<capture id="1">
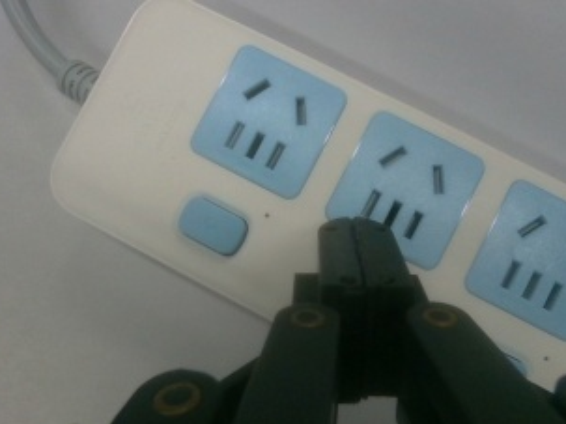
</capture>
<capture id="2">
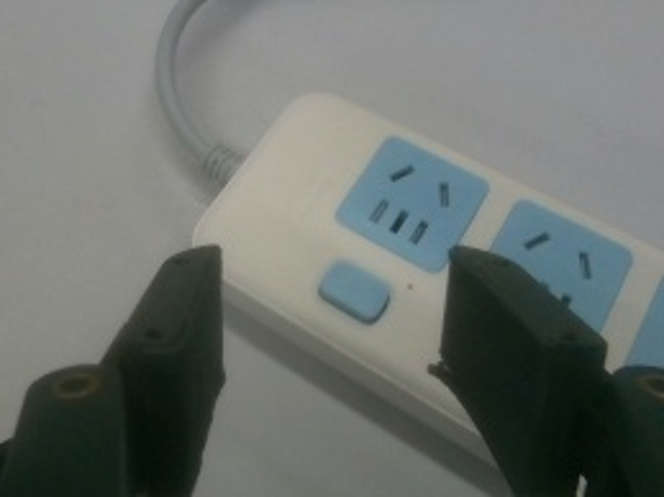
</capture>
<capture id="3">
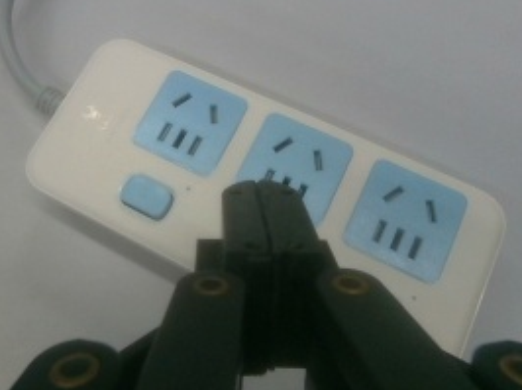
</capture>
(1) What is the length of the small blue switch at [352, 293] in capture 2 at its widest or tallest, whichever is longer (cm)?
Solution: Around 2 cm, longest side.
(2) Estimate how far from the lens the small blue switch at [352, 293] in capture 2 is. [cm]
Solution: Depth: 15 cm.
